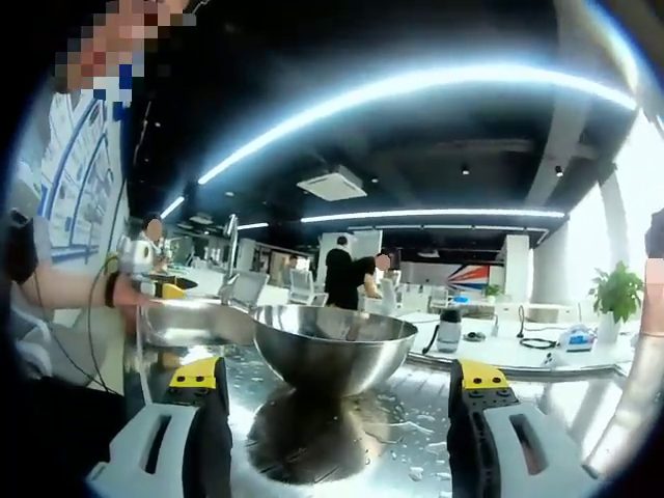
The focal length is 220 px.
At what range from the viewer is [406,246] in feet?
18.043

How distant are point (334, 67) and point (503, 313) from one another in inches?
150.90

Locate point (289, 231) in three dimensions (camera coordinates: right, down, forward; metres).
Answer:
(-1.308, -0.601, 5.340)

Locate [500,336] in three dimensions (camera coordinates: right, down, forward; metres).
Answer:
(0.655, 0.335, 0.692)

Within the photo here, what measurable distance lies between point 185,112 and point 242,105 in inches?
34.04

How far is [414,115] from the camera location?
192.4cm

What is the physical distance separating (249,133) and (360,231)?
3162 millimetres

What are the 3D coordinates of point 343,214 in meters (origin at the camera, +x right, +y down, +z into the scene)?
(0.030, -0.915, 4.752)

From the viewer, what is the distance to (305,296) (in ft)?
10.684

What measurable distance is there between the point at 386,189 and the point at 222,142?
2.807 metres

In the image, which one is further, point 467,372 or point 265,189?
point 265,189

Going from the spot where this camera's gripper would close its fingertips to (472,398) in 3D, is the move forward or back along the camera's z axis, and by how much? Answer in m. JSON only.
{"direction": "back", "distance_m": 0.069}

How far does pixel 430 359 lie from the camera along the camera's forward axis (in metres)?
0.348

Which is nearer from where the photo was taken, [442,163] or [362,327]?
[362,327]

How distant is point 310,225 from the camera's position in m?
5.140

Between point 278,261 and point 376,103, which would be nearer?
point 376,103

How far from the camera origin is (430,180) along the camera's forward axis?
3117 millimetres

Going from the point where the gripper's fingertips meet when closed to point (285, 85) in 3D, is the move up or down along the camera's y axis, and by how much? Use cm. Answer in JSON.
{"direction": "up", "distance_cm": 179.7}

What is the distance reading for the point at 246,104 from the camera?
1901 mm

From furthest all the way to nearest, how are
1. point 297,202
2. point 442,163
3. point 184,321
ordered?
point 297,202 > point 442,163 > point 184,321

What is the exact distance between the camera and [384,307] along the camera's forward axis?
252.3 cm

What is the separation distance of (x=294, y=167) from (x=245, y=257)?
11.013 ft

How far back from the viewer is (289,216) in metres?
5.315

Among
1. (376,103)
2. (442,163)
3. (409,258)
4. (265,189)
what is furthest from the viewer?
(409,258)

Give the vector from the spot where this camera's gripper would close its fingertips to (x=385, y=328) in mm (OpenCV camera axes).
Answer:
(50, 48, 170)

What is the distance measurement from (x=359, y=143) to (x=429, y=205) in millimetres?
2080

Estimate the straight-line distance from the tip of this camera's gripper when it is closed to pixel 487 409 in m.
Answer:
0.087
